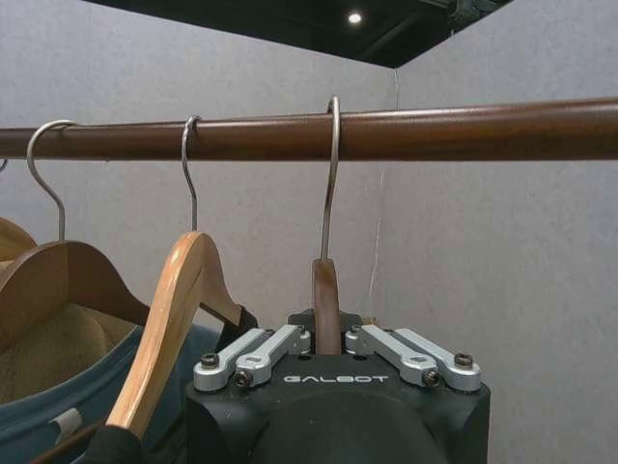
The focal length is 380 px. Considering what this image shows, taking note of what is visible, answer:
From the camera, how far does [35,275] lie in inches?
10.48

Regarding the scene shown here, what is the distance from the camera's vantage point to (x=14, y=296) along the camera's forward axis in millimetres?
258

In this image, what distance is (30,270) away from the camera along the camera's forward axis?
0.26 meters

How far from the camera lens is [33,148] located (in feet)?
0.82

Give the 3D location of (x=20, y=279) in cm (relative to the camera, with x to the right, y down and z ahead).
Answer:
(-19.6, 3.2, 25.8)

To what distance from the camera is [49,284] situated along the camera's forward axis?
0.910ft

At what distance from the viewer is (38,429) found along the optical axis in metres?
0.26

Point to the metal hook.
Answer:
[333,146]

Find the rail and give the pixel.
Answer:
(484, 130)

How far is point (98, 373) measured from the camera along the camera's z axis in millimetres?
289

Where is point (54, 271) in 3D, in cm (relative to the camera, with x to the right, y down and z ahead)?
(-18.6, 2.7, 27.8)

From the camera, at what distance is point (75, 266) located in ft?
0.96

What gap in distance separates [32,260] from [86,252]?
0.137 feet
